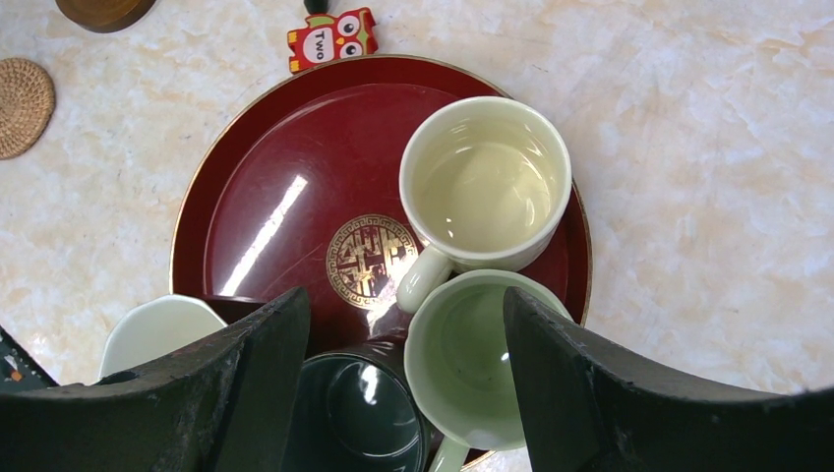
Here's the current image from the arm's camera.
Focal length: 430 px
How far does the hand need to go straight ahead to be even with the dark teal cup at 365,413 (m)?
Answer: 0.016 metres
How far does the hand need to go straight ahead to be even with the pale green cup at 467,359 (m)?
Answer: 0.027 metres
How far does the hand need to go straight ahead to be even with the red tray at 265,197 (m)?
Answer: 0.165 metres
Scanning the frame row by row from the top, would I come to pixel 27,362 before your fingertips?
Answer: no
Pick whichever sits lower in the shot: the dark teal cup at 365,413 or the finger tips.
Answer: the dark teal cup at 365,413
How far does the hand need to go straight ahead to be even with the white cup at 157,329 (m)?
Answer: 0.024 metres
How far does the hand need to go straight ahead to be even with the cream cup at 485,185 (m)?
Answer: 0.147 metres
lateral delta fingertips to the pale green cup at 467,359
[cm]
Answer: 3.4 centimetres to the right
